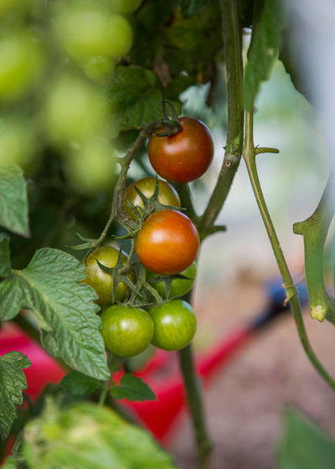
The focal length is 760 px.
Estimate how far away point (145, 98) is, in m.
0.459
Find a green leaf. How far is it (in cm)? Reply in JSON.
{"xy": [89, 440], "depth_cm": 29.9}
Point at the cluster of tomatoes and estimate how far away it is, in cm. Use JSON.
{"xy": [156, 249], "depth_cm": 37.6}
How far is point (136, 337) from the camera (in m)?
0.389
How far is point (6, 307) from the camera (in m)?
0.359
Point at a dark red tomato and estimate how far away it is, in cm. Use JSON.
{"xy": [182, 152], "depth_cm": 40.4}
